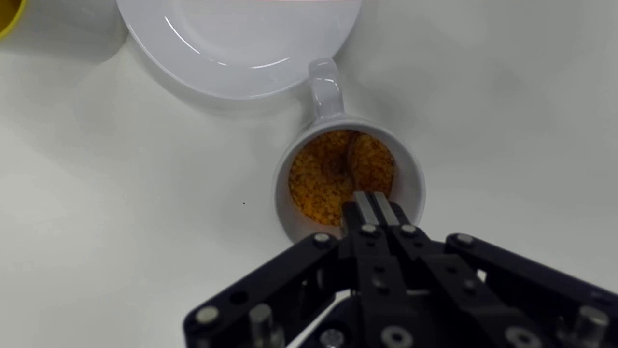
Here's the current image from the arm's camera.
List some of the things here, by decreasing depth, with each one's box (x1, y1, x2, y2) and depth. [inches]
- white plate: [118, 0, 362, 100]; 10.6 in
- white mug: [0, 0, 128, 62]; 9.7 in

